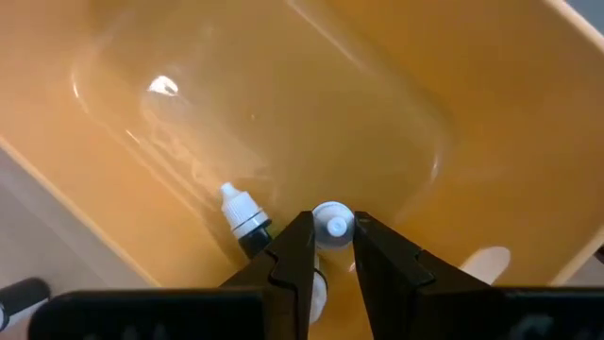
### Looking at the image, is the white cap located at (246, 216) situated on the gripper's left or right?
left

### Along the gripper's pointing direction, would the white cap located at (246, 216) lie beyond a 50 millimeters advance? Answer yes or no.
No.

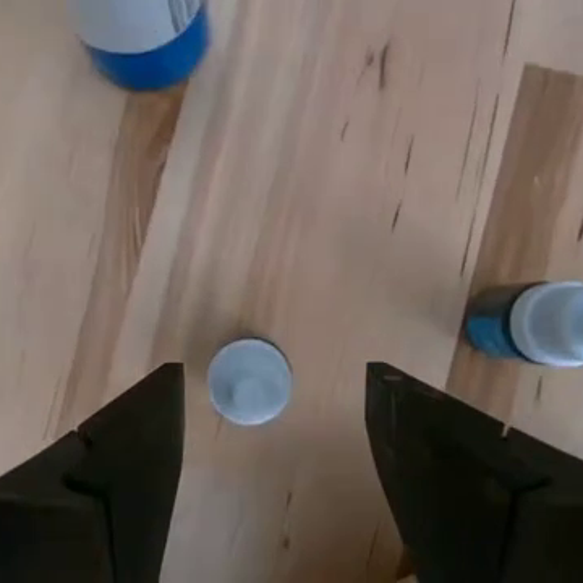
### Looking at the image, is the small bottle located at (565, 324) situated on the gripper's left or right?
right

